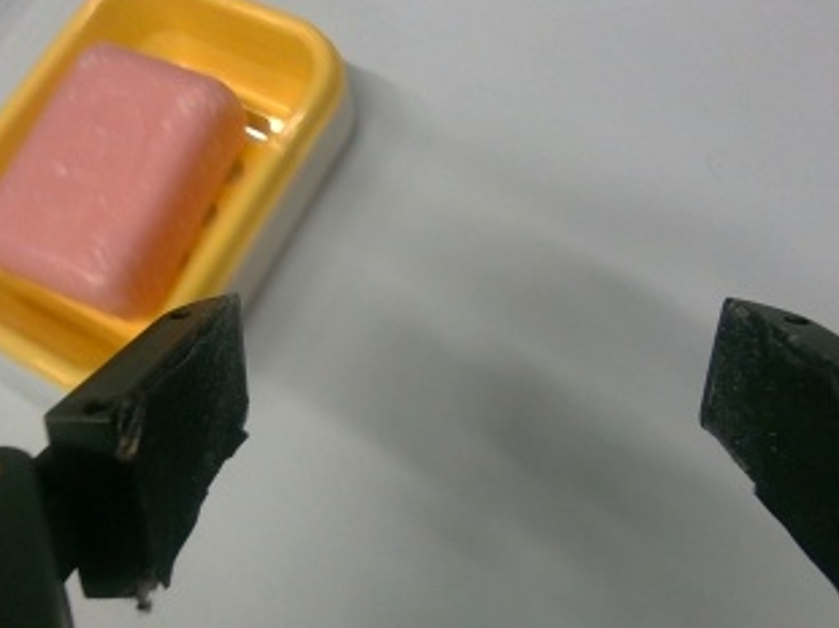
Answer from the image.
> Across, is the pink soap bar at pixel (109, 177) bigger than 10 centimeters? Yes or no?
No
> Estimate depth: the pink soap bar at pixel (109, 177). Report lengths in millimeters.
About 166 millimeters
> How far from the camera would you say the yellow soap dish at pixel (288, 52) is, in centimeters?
About 18.8 centimeters
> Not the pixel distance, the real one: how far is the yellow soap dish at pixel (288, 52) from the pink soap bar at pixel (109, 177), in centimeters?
About 6.8 centimeters
